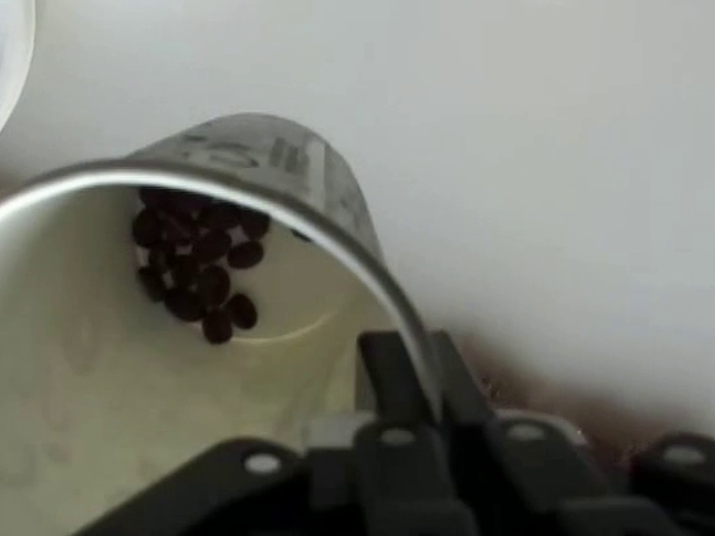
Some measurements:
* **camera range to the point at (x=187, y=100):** 50.9 cm
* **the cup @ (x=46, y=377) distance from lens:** 19.5 cm
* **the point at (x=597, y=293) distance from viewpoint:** 56.3 cm
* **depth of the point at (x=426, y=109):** 51.4 cm
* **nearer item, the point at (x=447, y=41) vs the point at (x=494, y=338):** the point at (x=447, y=41)
